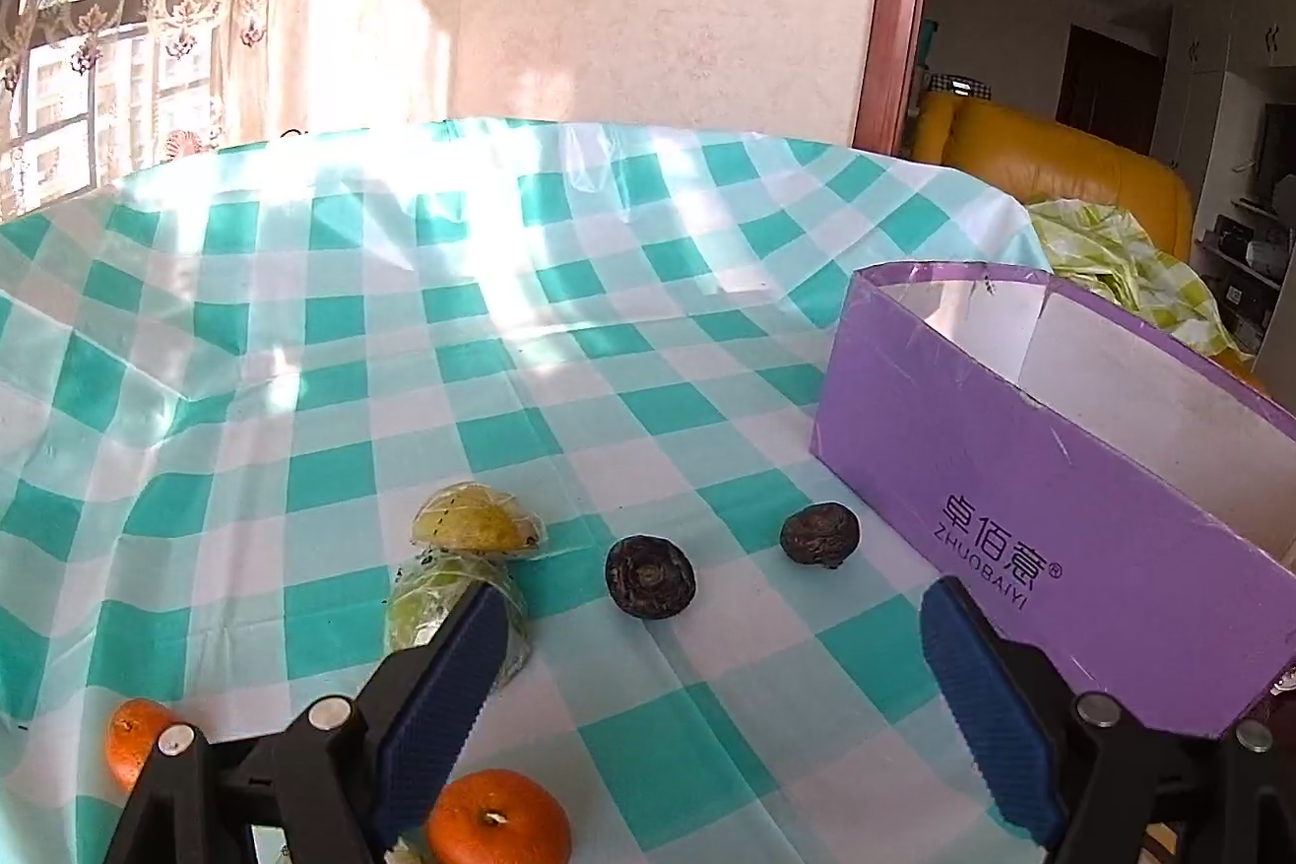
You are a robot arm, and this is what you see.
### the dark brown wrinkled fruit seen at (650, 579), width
Approx. 0.038 m.

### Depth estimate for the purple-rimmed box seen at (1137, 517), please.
Approx. 0.191 m.

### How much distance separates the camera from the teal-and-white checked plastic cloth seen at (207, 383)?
Approx. 0.350 m.

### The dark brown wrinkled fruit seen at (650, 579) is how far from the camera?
Approx. 0.252 m.

